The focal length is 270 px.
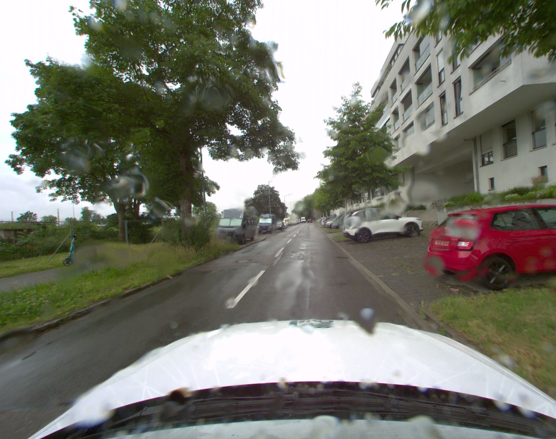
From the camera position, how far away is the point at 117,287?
727cm

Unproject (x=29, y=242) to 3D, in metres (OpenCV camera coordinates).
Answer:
(-15.58, 1.41, 18.94)

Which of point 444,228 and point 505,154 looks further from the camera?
point 505,154

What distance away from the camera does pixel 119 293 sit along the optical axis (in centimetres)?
679

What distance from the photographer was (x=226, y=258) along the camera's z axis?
12368 mm

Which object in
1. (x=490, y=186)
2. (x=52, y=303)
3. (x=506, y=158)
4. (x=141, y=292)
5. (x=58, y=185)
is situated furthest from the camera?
(x=58, y=185)

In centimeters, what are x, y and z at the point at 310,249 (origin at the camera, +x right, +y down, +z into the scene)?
(164, 144, 1292)

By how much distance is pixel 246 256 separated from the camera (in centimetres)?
1232

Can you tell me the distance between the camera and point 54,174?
30.0m

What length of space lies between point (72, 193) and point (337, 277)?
3274cm

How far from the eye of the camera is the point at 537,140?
14.1 meters

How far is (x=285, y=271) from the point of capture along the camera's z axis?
7.87m

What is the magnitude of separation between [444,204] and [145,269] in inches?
748

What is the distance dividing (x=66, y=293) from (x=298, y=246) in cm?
1033

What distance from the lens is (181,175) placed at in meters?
13.0

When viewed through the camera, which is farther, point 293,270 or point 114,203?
point 114,203

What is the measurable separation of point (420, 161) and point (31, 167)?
35.8m

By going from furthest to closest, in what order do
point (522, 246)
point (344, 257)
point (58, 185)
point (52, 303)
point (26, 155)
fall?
1. point (58, 185)
2. point (26, 155)
3. point (344, 257)
4. point (52, 303)
5. point (522, 246)

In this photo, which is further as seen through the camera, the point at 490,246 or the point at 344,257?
the point at 344,257

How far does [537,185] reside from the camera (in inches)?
480

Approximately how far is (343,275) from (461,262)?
2906 mm

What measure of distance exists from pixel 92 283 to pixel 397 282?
288 inches

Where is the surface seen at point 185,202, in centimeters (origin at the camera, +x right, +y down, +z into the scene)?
(-415, -76, 1289)
